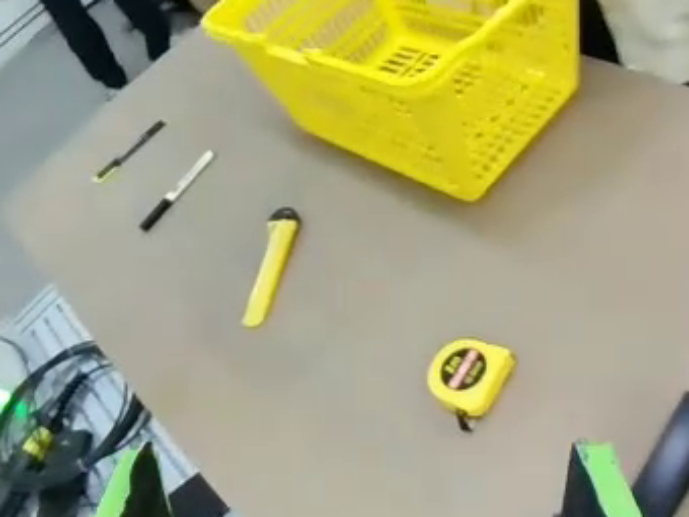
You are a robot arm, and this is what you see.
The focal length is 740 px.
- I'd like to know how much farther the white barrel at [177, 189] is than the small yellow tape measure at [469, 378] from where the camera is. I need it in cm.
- 44.1 cm
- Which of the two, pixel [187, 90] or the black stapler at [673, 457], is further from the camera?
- pixel [187, 90]
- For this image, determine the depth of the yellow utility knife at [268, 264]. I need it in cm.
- 78.9 cm
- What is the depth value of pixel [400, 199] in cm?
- 79.2 cm
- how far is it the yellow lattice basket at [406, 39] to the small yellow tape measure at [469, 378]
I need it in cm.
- 49.6 cm
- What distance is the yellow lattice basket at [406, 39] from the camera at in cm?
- 90.2 cm
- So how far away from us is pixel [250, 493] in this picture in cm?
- 65.3 cm
